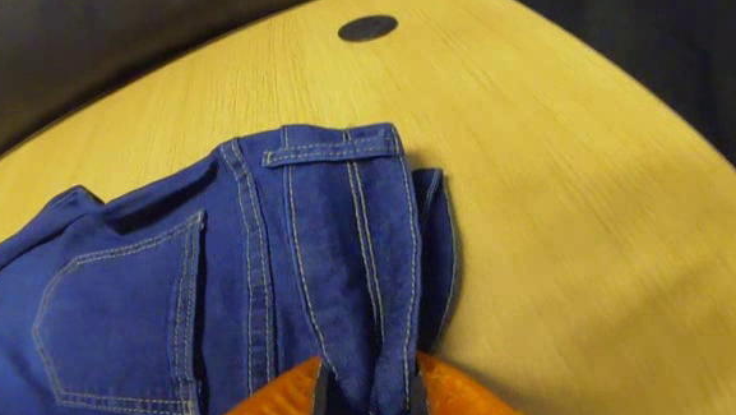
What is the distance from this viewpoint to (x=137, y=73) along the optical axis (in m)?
0.388

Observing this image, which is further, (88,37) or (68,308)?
(88,37)

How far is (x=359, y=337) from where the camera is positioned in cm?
13.6

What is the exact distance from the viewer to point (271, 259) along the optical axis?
0.537 ft

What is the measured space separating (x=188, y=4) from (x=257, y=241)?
0.337 m

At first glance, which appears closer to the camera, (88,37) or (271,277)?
(271,277)

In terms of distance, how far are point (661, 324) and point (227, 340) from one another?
176 millimetres

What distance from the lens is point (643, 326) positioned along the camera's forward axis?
0.131 metres

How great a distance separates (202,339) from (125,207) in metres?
0.105

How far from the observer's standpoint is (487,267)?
0.166m

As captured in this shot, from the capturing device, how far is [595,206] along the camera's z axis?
0.169 metres

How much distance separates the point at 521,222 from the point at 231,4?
1.264ft

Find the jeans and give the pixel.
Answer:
[128,310]

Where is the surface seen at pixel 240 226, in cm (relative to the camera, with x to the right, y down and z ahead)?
(-5.8, 1.0, 17.9)

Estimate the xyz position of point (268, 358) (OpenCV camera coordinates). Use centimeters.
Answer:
(-3.6, 6.3, 13.8)

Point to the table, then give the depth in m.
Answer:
[638, 234], 0.154 m

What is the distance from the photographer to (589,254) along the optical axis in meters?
0.156

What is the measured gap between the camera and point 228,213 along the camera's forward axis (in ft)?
0.616
